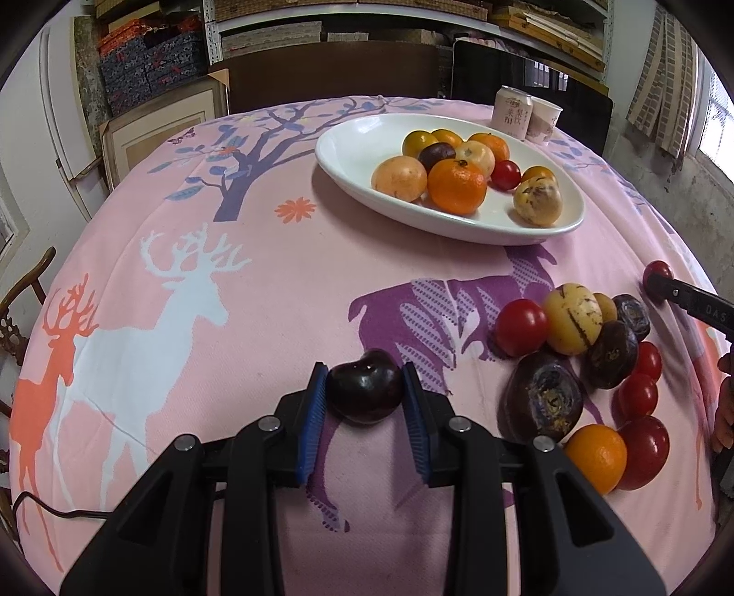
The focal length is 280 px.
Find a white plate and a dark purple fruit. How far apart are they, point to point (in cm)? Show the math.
White plate: pixel (350, 150), depth ~ 24.7 cm
Dark purple fruit: pixel (363, 389), depth ~ 10.5 cm
Offset in the image plane ~ 18.2 cm
Depth offset = 24.7 - 10.5 = 14.2 cm
Total distance = sqrt(offset in the image plane**2 + depth offset**2) = sqrt(18.2**2 + 14.2**2) = 23.1 cm
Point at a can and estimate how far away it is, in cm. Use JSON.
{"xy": [513, 104], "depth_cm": 31.7}
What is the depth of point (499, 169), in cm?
21.7
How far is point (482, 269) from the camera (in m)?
0.17
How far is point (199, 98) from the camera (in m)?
0.72
